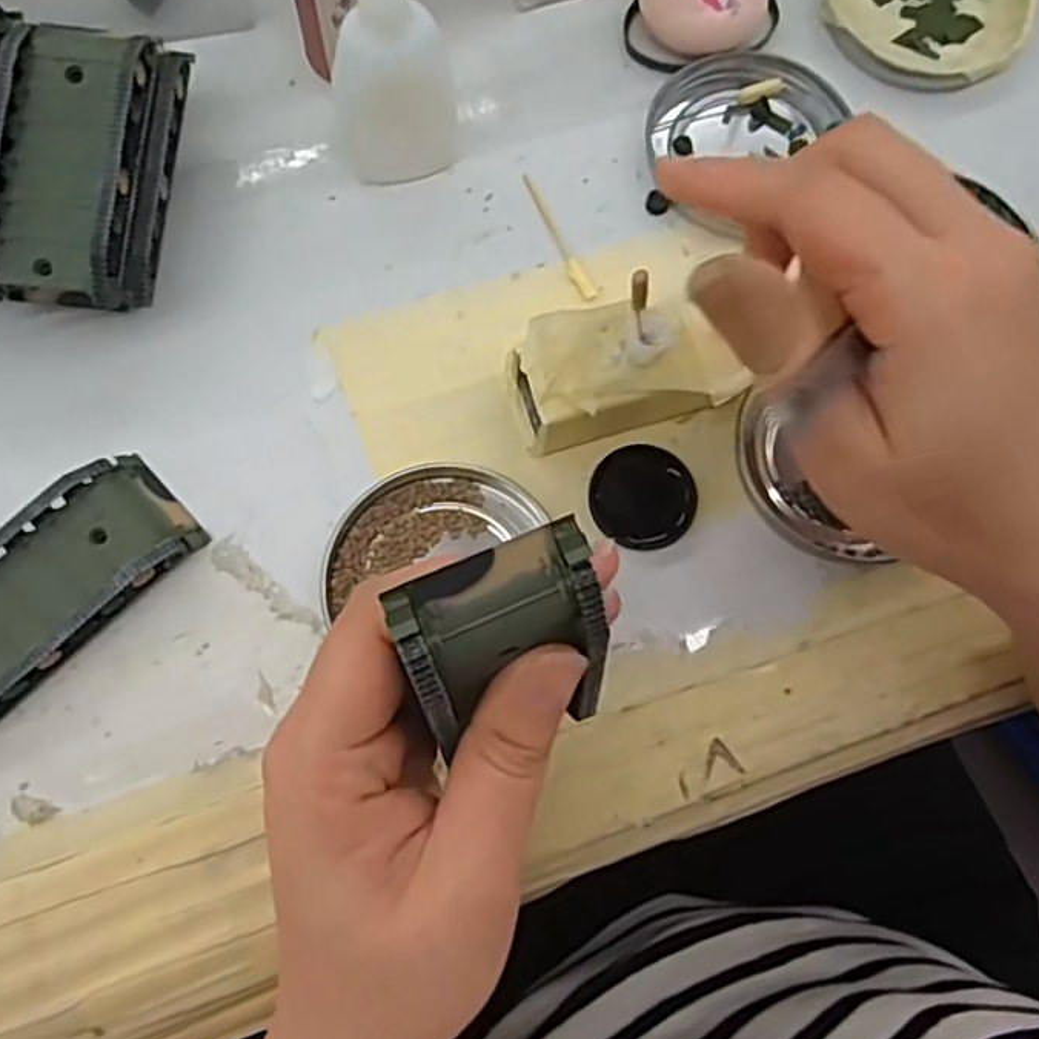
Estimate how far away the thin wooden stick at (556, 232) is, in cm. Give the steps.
Endpoints: (523, 178), (595, 300)
True span ≈ 5.3 cm
Apparent span = √((595 − 523)² + (300 − 178)²) = 142 px
Focal length ≈ 880 px
Distance = focal length × true span / apparent span = 880 × 5.3 / 142 = 32.8 cm
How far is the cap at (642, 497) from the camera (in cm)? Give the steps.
Endpoints: (587, 497), (698, 497)
True span ≈ 3.8 cm
Apparent span = 698 − 587 = 111 px
Distance = focal length × true span / apparent span = 880 × 3.8 / 111 = 30.1 cm
